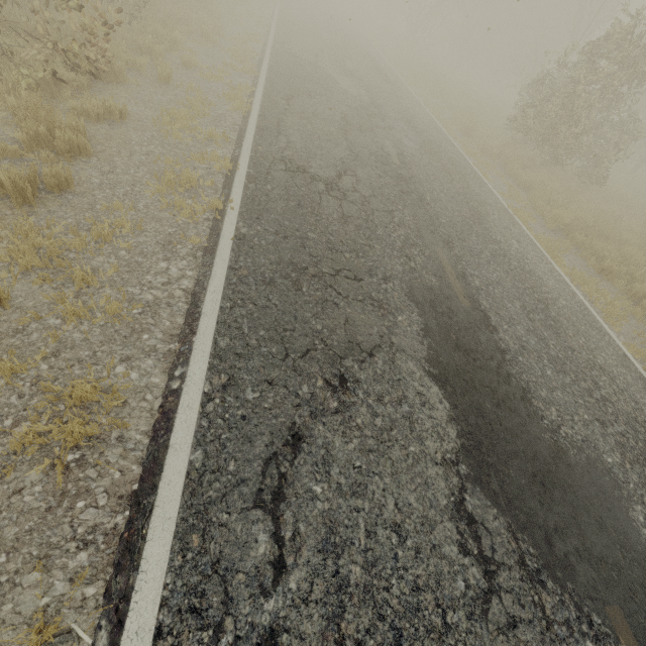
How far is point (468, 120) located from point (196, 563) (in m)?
17.3

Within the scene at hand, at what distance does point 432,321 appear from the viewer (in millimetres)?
4469

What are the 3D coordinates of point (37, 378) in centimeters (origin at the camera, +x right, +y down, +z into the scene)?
(-239, 46, 271)

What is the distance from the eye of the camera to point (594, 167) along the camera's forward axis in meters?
14.3

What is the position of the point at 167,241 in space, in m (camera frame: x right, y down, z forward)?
(-2.03, -1.06, 4.21)

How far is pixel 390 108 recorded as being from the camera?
39.3 feet

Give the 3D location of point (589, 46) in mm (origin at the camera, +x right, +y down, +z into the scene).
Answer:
(8769, -9068, 10609)

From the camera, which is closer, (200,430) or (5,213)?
(200,430)

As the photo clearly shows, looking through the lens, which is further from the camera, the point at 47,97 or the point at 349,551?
the point at 47,97

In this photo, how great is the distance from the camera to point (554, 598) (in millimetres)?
2619

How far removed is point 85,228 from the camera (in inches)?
154

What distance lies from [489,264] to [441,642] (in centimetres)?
568

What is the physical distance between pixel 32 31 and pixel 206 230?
250 inches

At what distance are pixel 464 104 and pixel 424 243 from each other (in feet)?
54.8

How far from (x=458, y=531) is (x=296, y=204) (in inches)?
193

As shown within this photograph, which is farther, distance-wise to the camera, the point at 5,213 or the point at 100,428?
the point at 5,213

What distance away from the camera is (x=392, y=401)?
339 centimetres

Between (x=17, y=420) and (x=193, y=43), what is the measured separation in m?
12.5

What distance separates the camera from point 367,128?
9.38 meters

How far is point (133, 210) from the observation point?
4.36 m

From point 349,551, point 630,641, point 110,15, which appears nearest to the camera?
point 349,551

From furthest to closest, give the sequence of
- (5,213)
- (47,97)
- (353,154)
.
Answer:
(353,154)
(47,97)
(5,213)

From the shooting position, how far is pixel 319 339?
144 inches
